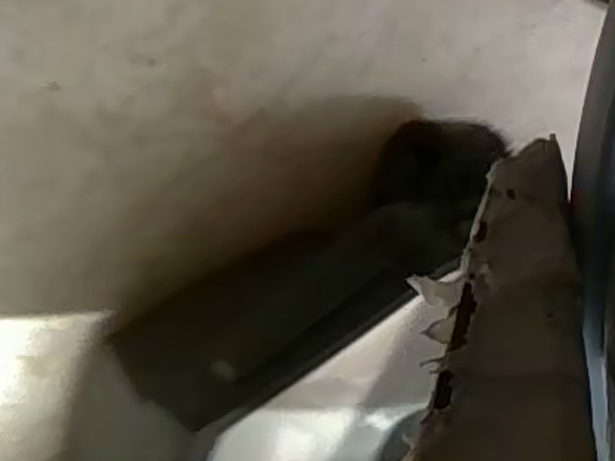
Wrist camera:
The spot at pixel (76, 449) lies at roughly 692 mm from the camera.
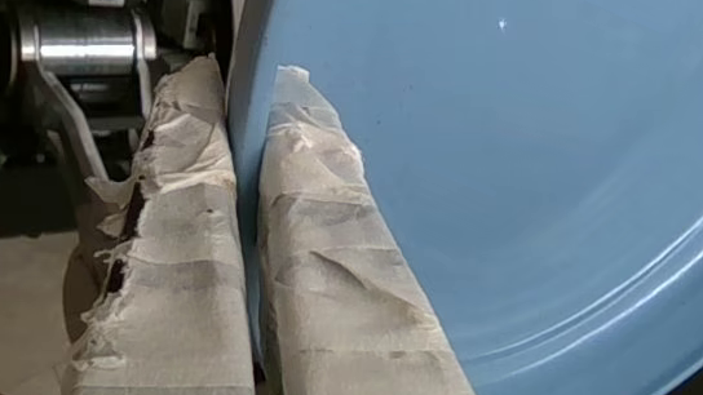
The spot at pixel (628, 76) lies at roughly 186 mm from the camera.
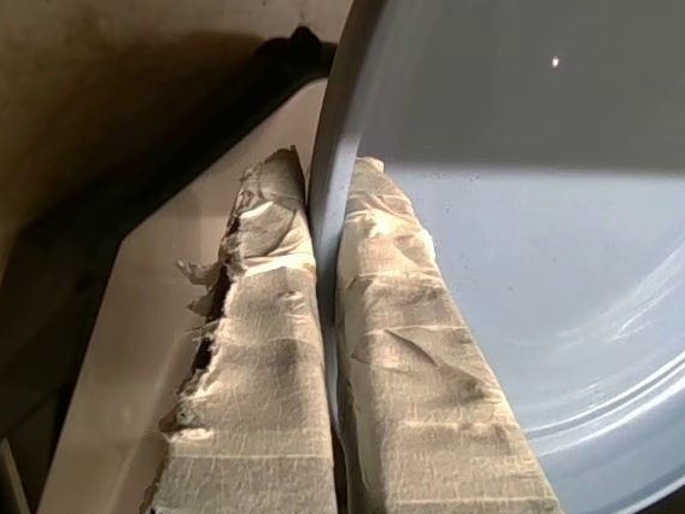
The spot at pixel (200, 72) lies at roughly 669 mm from the camera.
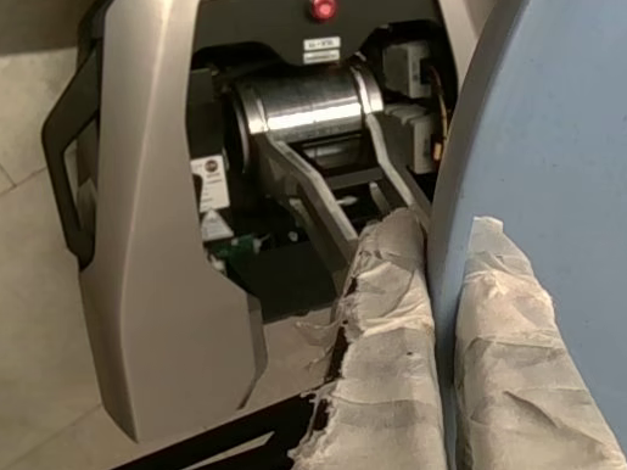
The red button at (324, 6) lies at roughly 822 mm from the camera.
